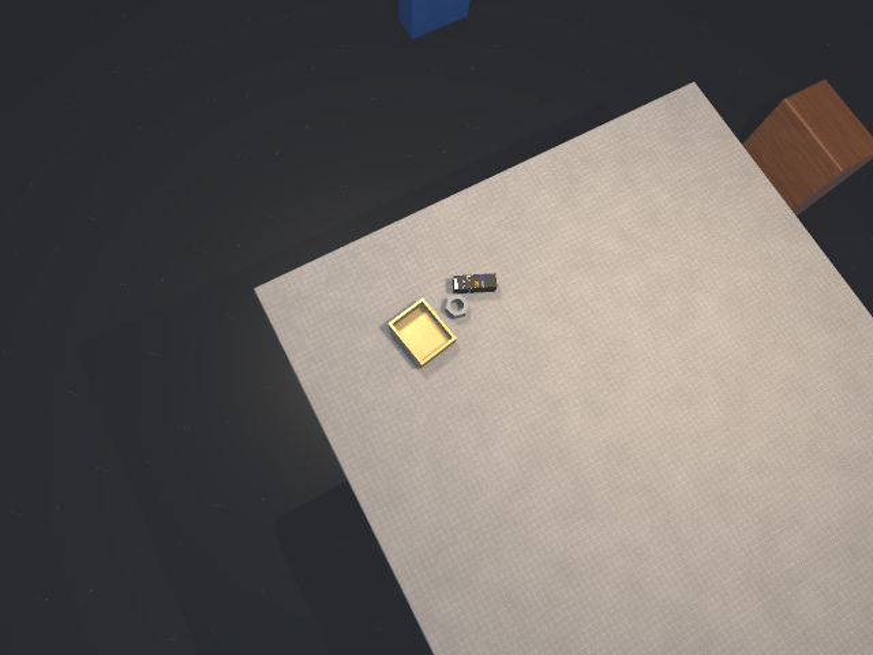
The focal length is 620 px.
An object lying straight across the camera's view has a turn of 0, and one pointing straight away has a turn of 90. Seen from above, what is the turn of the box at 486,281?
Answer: around 5°
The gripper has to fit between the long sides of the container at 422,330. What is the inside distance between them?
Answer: around 7.0 centimeters
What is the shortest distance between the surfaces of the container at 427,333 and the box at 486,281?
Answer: around 5.6 centimeters
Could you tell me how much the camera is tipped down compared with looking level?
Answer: around 73°
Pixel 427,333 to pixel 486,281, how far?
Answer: around 14.6 centimeters
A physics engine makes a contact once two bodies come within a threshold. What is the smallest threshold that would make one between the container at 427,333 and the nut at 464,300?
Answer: around 2.3 centimeters
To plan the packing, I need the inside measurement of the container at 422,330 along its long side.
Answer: around 8.8 centimeters
